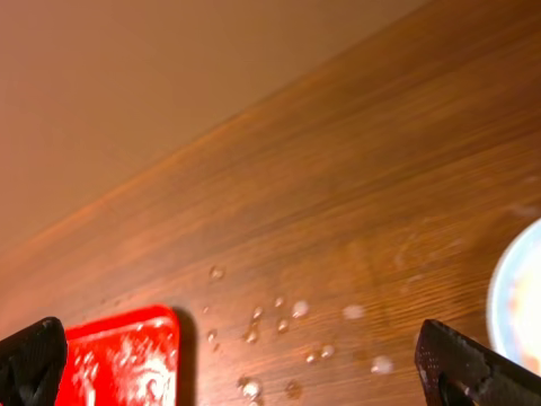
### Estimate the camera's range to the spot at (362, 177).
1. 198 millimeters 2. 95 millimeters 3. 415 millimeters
3. 415 millimeters

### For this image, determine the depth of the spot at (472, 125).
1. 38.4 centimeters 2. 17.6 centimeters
1. 38.4 centimeters

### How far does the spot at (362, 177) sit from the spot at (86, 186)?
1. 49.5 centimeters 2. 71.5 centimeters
1. 49.5 centimeters

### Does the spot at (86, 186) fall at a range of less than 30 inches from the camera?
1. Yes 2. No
1. Yes

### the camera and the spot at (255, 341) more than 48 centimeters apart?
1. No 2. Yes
1. No

